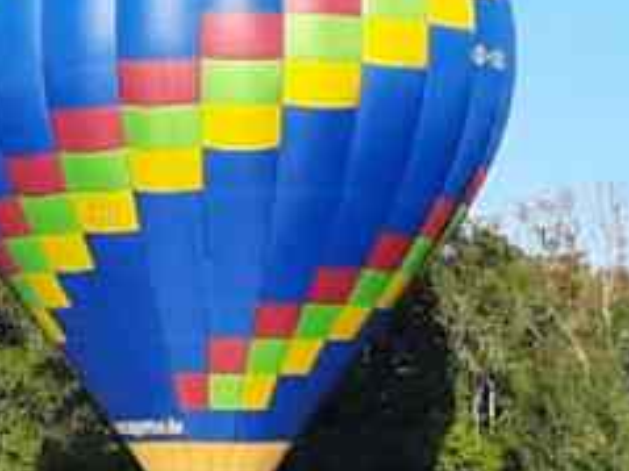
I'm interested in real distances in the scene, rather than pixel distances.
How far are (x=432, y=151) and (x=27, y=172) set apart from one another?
452 centimetres

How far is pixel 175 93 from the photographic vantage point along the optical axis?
31712 millimetres

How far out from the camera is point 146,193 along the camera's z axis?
32.1 m

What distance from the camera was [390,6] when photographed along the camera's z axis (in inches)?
1256

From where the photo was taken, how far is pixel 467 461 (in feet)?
186

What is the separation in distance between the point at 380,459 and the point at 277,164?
26289 millimetres

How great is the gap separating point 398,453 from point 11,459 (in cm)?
762

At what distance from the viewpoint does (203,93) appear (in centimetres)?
3172

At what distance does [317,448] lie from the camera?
57.3m

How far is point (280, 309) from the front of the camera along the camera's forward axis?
33.0 meters

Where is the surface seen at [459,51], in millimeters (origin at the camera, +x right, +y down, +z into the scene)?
(1586, -2036, 32510)

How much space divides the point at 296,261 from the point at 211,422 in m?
2.57

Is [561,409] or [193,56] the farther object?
[561,409]

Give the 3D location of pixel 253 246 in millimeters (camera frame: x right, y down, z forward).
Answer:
(-677, 116, 32351)

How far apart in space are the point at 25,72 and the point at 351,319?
4.93 meters

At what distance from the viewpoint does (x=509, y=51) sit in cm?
3398

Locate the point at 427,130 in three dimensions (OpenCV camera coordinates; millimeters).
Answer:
(1237, -1161, 32393)

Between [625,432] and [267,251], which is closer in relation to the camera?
[267,251]

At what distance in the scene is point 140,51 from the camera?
104 ft

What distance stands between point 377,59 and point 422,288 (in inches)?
1060

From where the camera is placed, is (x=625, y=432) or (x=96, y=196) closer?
(x=96, y=196)
